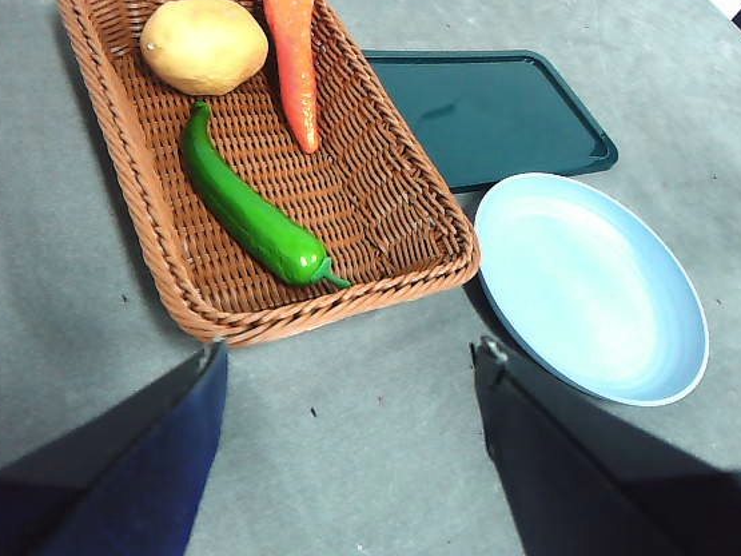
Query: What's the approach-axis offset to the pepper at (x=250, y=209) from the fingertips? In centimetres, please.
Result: 22.8
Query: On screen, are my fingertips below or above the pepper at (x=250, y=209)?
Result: below
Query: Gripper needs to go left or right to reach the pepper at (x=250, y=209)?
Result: left
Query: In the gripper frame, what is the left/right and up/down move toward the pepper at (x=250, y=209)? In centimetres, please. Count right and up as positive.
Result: [-6.1, -3.7]
